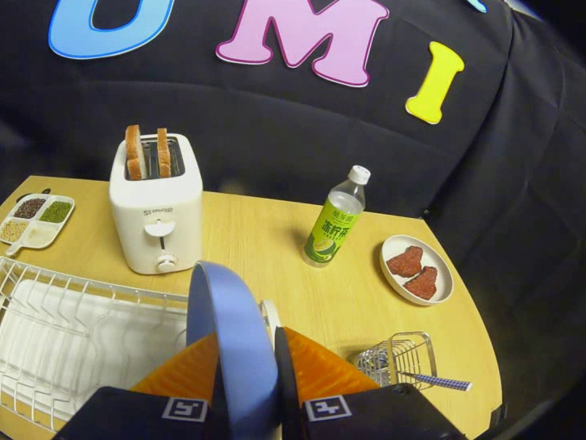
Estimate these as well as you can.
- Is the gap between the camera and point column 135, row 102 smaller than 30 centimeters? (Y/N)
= N
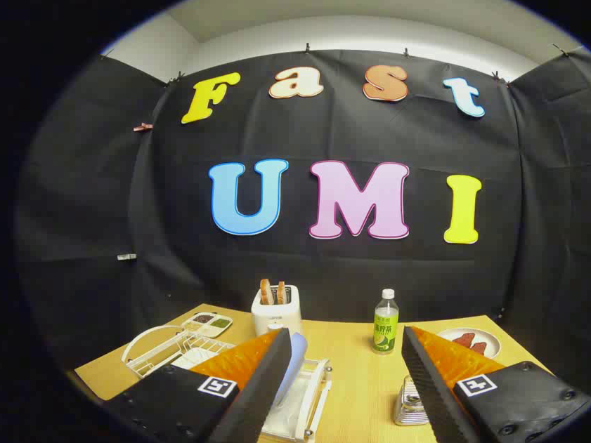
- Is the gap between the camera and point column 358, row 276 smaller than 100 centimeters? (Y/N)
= Y
